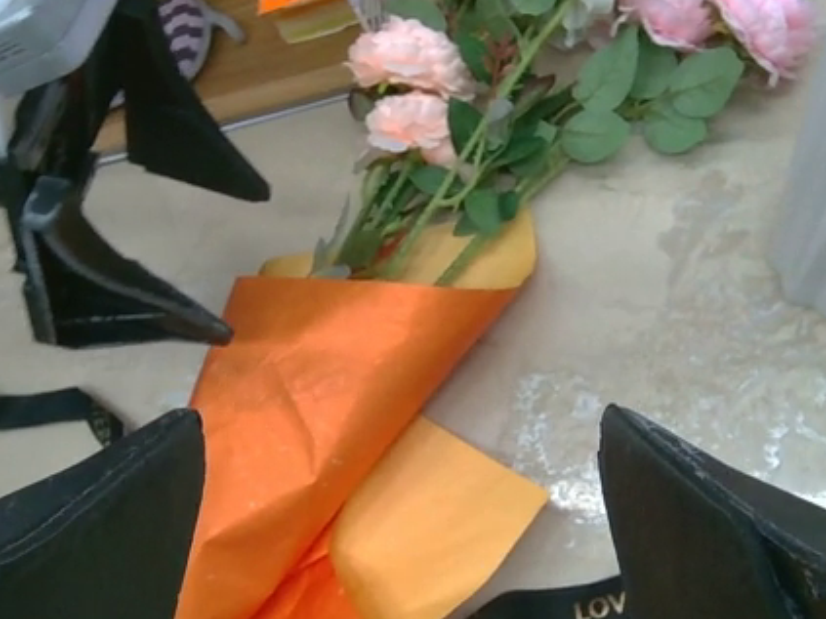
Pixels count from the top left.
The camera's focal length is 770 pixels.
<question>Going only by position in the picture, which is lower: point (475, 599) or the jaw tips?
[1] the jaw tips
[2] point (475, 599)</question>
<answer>2</answer>
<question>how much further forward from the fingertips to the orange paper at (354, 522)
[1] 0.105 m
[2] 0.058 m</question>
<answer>1</answer>
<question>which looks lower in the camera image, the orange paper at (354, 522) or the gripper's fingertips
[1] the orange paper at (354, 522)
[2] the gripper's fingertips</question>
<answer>1</answer>
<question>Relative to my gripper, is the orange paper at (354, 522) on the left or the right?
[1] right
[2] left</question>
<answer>2</answer>
